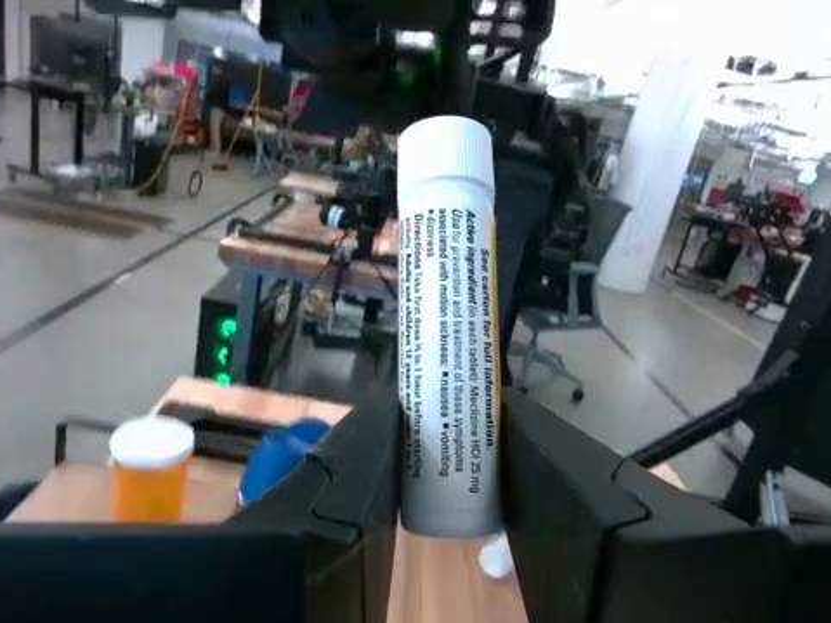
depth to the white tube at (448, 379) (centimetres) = 10
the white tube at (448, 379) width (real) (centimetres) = 2
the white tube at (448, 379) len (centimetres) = 7
